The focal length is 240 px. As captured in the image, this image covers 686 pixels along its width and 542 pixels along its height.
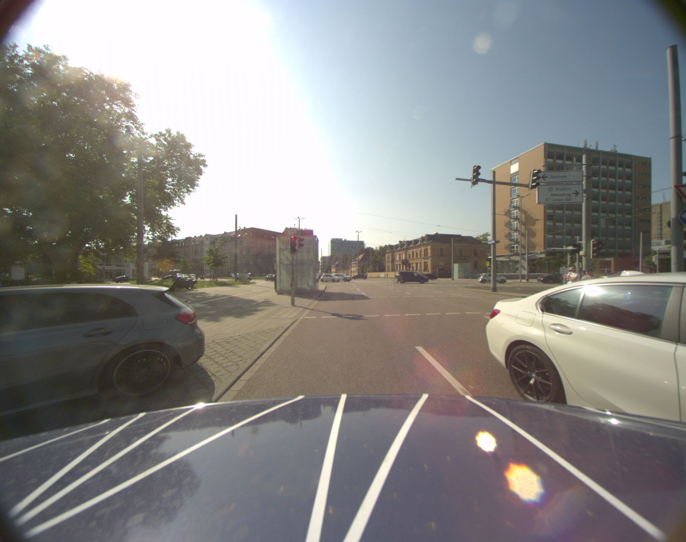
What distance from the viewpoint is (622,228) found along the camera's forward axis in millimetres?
75085

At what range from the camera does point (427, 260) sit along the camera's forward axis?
75.4m

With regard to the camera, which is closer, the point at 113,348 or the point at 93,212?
the point at 113,348

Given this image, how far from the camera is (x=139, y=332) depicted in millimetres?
3000

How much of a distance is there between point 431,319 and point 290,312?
18.2ft

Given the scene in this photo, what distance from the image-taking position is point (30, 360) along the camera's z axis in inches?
93.3

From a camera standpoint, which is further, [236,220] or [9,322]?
[236,220]

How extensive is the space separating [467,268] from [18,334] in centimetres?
7337

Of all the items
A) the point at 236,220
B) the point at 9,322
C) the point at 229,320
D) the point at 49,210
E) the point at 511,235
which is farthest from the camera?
the point at 511,235

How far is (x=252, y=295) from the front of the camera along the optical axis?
1766cm

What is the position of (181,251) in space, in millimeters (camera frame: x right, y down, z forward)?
(-14251, -1920, 21107)

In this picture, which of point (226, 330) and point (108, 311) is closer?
point (108, 311)

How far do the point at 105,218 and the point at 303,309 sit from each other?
19.2m

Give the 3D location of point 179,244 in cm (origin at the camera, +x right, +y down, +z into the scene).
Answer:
(-1465, -259, 2139)

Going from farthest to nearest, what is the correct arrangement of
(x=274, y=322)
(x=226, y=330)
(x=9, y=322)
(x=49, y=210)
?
(x=49, y=210) → (x=274, y=322) → (x=226, y=330) → (x=9, y=322)

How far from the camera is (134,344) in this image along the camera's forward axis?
2.88m

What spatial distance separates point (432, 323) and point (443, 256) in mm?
72682

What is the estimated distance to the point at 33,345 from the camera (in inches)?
93.7

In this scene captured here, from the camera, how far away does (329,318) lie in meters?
8.65

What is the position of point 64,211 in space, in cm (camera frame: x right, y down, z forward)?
(-1799, -401, 1552)

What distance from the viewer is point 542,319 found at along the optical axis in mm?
3094

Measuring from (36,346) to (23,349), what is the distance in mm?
81

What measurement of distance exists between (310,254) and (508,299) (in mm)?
14923
